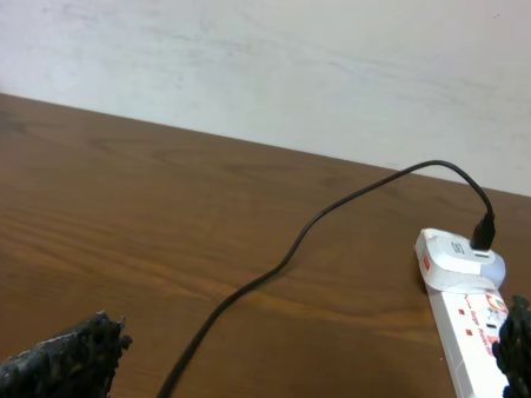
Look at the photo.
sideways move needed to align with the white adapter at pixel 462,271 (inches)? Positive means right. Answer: +5.4
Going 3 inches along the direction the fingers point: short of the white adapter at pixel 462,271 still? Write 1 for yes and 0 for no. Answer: 1
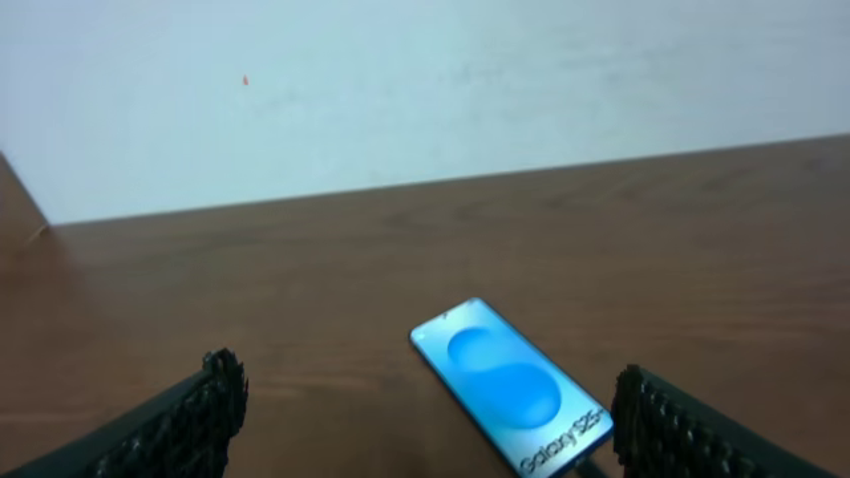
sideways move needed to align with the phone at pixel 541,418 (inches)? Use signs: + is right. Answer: +2.9
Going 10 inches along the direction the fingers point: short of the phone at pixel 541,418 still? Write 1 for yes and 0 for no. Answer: 0
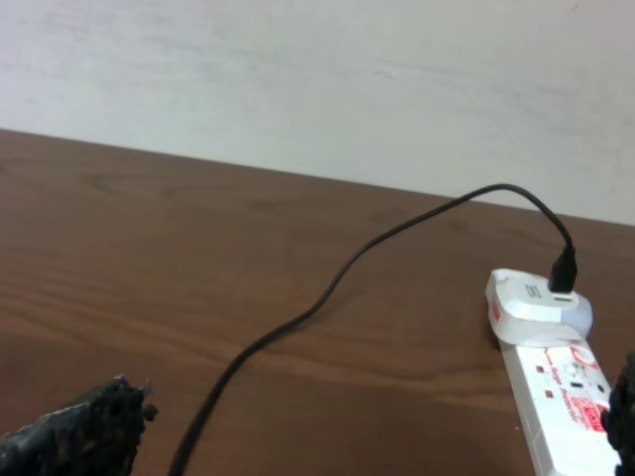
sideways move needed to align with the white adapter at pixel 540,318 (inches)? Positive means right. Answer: +4.8
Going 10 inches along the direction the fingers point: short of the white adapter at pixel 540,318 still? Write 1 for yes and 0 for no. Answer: 0
